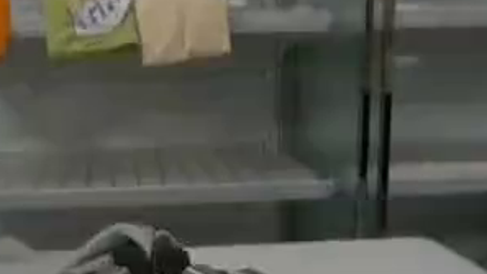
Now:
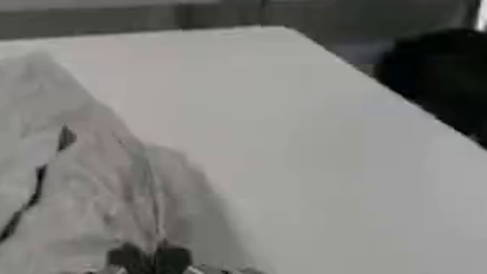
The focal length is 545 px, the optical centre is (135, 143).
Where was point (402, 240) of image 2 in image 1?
out of view
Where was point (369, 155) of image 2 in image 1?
out of view
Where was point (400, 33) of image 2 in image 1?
out of view
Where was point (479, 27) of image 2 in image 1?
out of view
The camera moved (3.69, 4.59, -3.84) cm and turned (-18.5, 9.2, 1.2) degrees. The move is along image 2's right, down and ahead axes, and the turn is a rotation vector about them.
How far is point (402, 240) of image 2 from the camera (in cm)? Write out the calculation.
In image 1: out of view, so can't triangulate
Estimated depth ~ 32.5 cm
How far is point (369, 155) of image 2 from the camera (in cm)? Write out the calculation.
In image 1: out of view, so can't triangulate
Estimated depth ~ 41.9 cm
